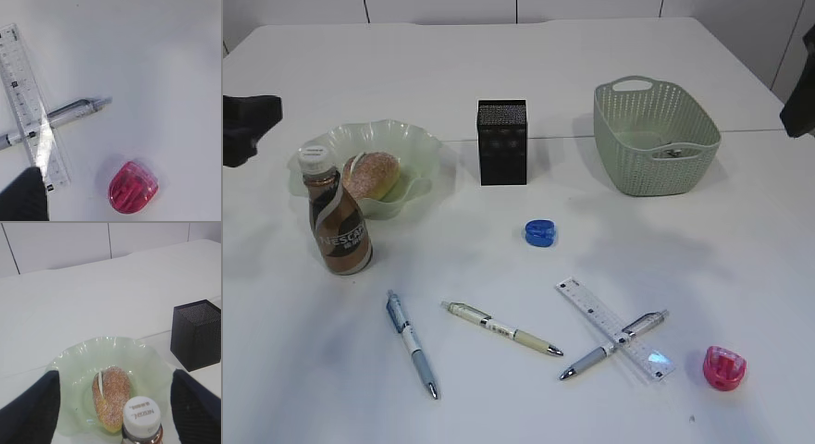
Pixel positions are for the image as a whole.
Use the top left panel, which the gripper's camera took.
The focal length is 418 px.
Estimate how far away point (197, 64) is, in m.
0.381
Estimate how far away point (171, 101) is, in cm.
38.1
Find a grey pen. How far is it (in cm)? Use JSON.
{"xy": [67, 113], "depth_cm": 37.9}
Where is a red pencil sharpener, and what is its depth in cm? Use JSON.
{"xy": [132, 187], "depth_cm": 36.5}
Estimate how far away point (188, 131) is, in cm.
37.8
